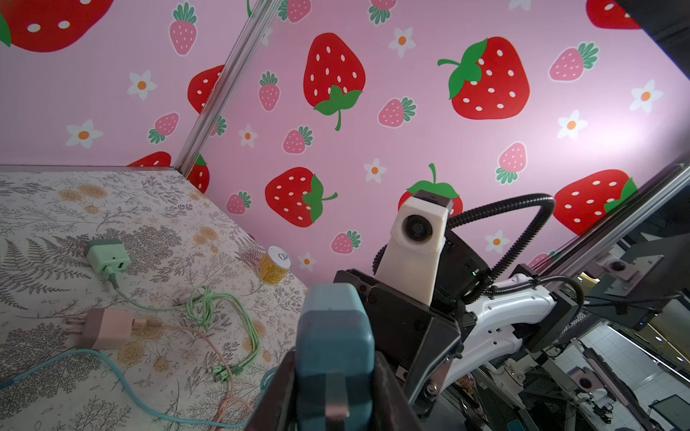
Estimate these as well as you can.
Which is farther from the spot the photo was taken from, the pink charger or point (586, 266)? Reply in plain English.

Probably point (586, 266).

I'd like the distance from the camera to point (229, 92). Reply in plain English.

The depth is 70.4 centimeters.

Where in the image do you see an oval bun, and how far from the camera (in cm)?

I can't see the oval bun here.

